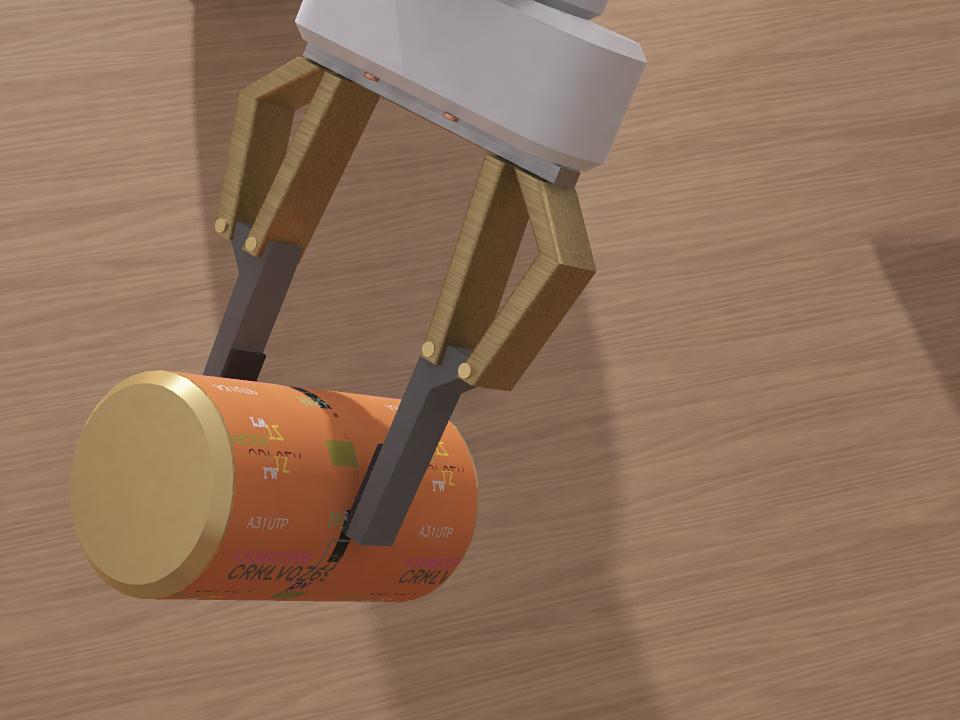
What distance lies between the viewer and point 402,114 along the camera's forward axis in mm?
1115

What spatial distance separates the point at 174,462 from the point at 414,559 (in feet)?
0.321

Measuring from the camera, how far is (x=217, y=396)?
2.189ft

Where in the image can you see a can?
(256, 494)

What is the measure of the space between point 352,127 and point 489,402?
36.2cm

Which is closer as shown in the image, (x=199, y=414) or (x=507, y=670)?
(x=199, y=414)

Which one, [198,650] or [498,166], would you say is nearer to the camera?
[498,166]

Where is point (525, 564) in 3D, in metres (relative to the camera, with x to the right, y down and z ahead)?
(0.020, 0.091, 1.041)

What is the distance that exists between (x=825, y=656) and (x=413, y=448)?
431 millimetres

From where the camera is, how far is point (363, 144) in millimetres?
1103

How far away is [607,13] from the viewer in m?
1.170

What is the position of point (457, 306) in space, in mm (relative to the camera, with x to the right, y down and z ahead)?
(-6, -15, 672)

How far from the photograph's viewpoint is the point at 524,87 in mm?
654

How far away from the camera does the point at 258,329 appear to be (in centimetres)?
73.3

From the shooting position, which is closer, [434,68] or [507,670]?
[434,68]

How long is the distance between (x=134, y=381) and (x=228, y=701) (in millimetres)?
333

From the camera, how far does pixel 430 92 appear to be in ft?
2.215

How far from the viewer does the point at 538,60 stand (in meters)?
0.652
